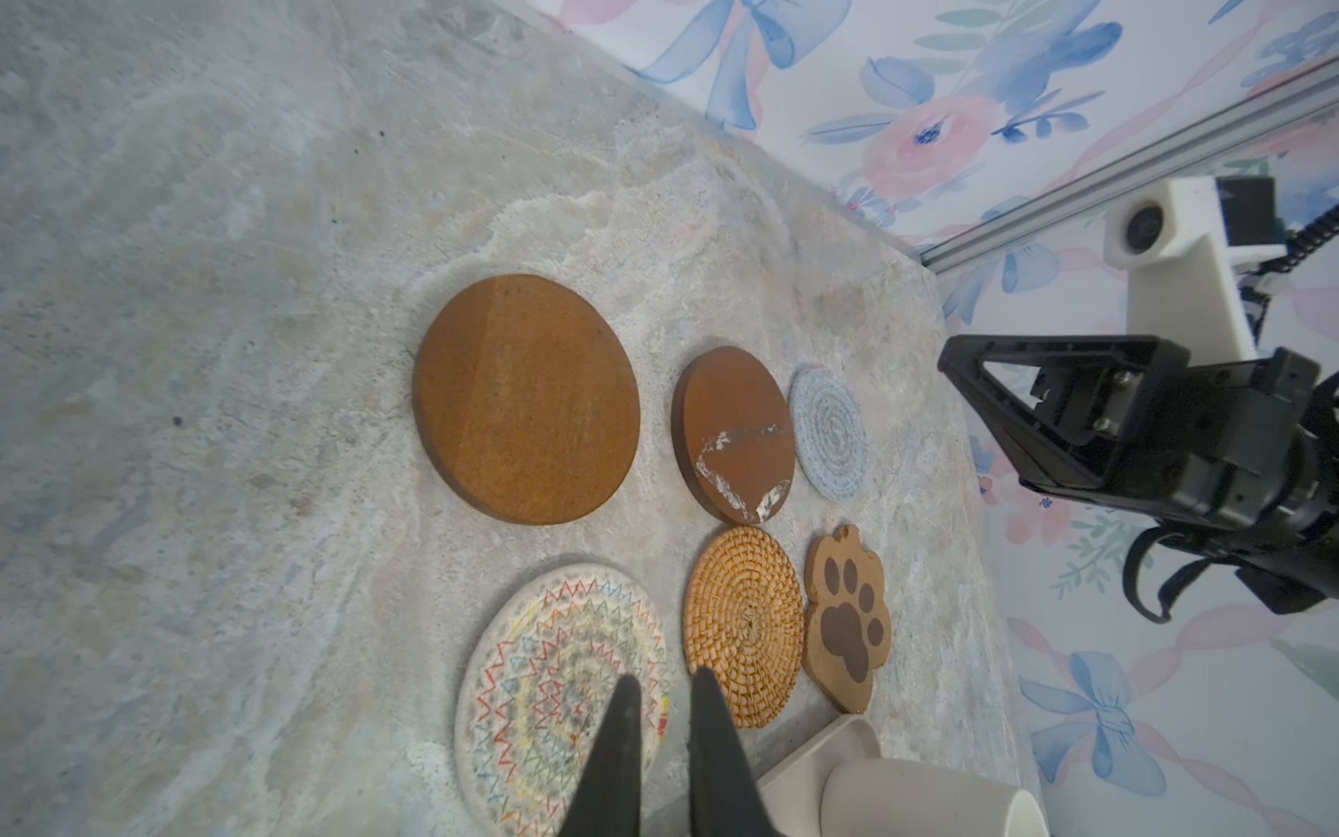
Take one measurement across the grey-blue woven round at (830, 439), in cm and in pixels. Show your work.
Real size: about 10.3 cm
Edges: (818, 367), (840, 500)
Size in pixels = sqrt((840 - 818)^2 + (500 - 367)^2) = 135 px
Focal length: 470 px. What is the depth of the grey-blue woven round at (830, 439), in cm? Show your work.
Depth = focal length * real size / size in pixels = 470 * 10.3 / 135 = 35.9 cm
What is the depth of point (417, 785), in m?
0.167
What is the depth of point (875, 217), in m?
0.582
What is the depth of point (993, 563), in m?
0.593
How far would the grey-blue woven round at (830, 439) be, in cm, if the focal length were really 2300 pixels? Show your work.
Depth = focal length * real size / size in pixels = 2300 * 10.3 / 135 = 175.5 cm
